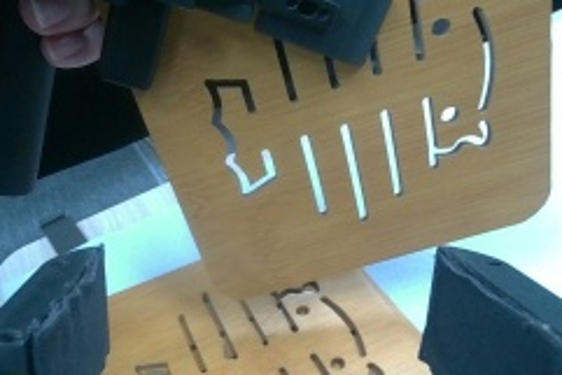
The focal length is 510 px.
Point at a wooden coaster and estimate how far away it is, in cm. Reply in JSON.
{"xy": [343, 166], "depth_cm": 19.2}
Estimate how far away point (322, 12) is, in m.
0.16
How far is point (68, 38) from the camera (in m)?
0.16
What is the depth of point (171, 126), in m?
0.18
